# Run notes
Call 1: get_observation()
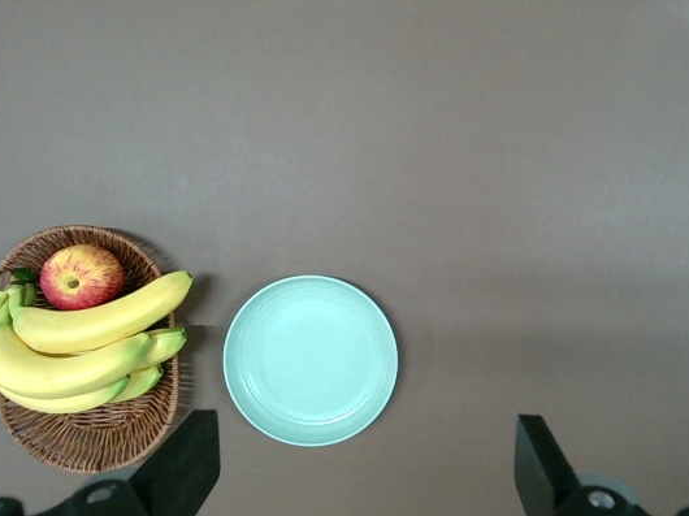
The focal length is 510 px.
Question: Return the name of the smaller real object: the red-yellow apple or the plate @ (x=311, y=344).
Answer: The red-yellow apple.

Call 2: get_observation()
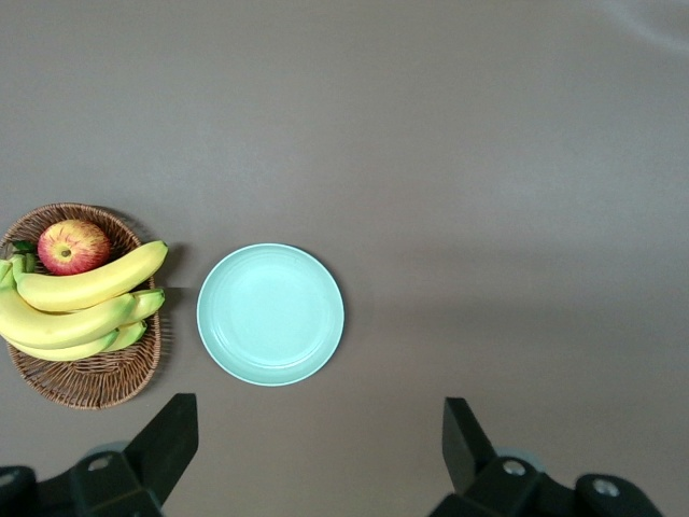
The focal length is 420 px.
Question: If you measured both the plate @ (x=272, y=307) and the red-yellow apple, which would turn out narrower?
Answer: The red-yellow apple.

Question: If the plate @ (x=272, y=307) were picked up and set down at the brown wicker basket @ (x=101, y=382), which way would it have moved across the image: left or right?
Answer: Left.

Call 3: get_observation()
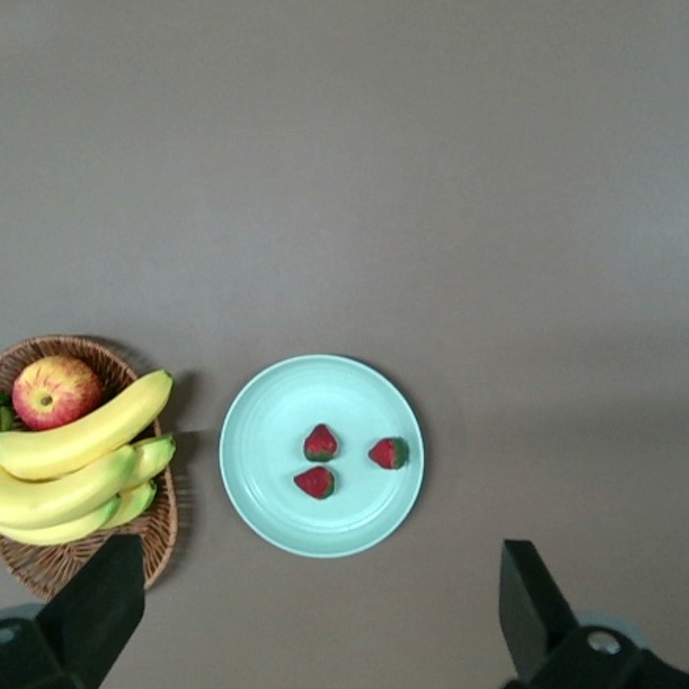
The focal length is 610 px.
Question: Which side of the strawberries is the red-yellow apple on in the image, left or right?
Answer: Left.

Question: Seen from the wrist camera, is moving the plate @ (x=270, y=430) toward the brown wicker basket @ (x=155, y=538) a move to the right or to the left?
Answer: Left.

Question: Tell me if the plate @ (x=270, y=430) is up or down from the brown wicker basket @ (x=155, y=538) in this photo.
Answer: Up.

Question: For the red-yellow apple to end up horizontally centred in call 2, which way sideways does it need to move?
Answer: Right.

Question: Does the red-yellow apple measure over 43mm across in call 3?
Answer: Yes.

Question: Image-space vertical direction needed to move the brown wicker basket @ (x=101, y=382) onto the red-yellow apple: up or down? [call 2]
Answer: Up.

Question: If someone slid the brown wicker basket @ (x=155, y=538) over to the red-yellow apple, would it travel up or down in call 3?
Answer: Up.

